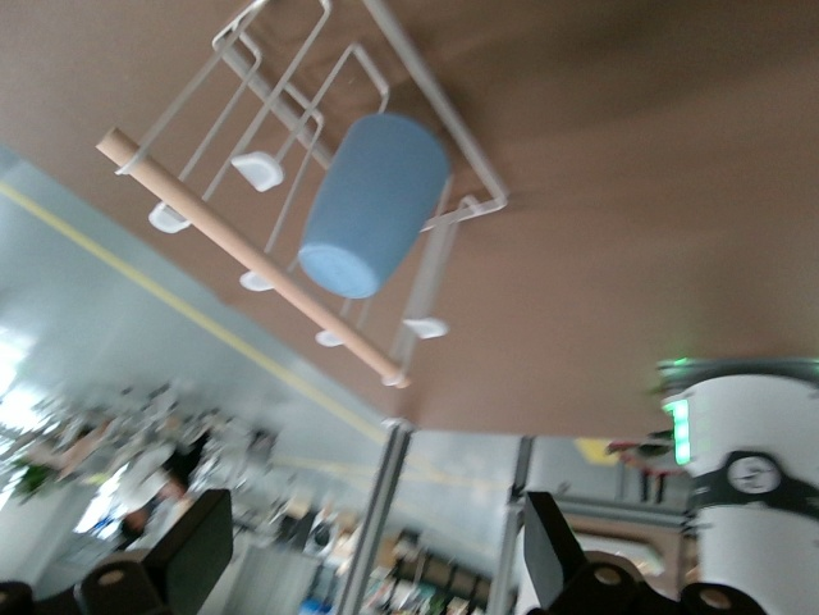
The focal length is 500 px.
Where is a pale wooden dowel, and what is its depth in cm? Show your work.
Pixel: (256, 262)
Edges: (104, 136), (403, 387)
Size in the image = √((403 − 104)² + (387 − 136)²) = 390 px
Actual size ≈ 24.6 cm
Depth = focal length × actual size / size in the image = 500 × 24.6 / 390 = 31.5 cm
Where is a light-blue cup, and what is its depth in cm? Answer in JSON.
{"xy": [371, 205], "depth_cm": 29.2}
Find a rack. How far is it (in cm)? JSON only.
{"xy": [371, 77], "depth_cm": 36.1}
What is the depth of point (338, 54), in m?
0.352
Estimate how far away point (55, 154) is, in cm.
55.1
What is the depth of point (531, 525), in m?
0.139
